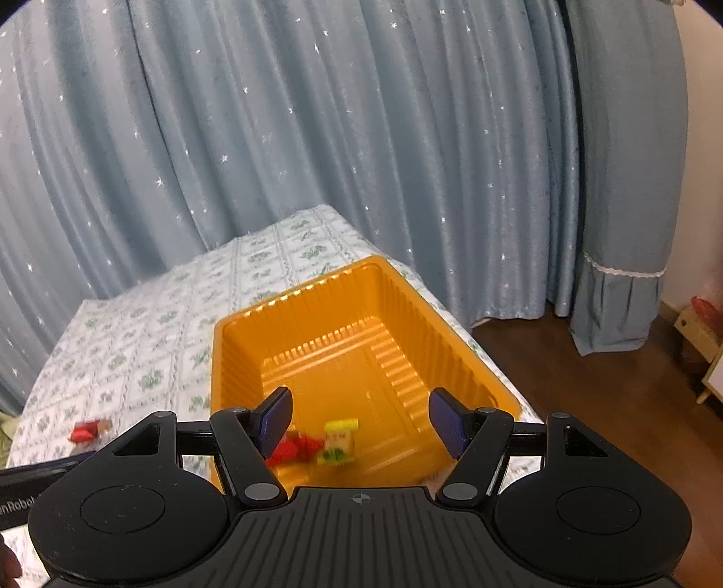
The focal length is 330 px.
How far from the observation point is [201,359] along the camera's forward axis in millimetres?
436

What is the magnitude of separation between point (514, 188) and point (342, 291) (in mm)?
935

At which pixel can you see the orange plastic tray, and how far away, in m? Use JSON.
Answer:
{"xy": [231, 362], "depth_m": 0.339}

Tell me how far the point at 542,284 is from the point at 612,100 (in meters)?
0.799

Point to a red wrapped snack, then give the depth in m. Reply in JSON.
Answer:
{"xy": [294, 448], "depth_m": 0.264}

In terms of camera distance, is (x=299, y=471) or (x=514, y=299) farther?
(x=514, y=299)

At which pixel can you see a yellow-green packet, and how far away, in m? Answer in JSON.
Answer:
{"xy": [339, 441], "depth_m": 0.271}

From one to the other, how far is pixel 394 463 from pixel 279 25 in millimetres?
925

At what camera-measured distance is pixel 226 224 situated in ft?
2.716

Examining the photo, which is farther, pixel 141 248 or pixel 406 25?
pixel 141 248

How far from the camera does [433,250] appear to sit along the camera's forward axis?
102.1 cm

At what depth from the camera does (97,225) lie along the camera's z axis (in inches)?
27.54

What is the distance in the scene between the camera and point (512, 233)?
1.141 metres

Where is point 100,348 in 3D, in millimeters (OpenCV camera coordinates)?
(-533, 71, 550)

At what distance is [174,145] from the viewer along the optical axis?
65.4cm

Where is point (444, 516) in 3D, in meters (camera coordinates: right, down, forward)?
(0.015, 0.035, 0.050)

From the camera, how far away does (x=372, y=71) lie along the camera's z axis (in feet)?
2.413

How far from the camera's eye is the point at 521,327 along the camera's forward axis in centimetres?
134.6

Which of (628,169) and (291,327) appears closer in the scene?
(291,327)

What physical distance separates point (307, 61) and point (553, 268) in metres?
1.162
